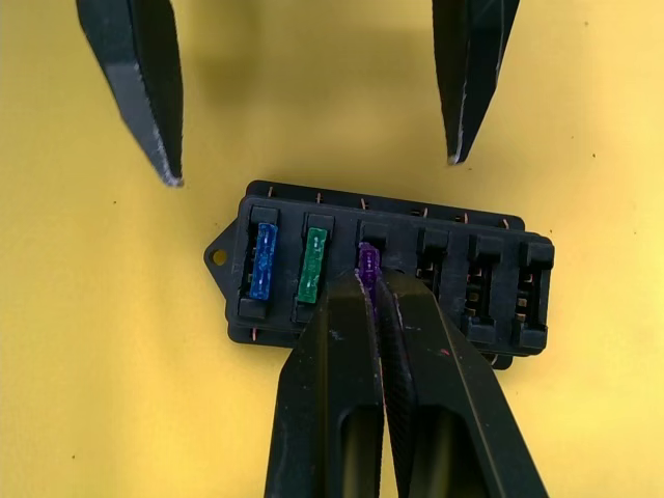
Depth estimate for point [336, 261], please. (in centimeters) Roughly 12.1 cm.
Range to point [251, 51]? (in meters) I'd say 0.141 m.
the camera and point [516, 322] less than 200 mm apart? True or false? true
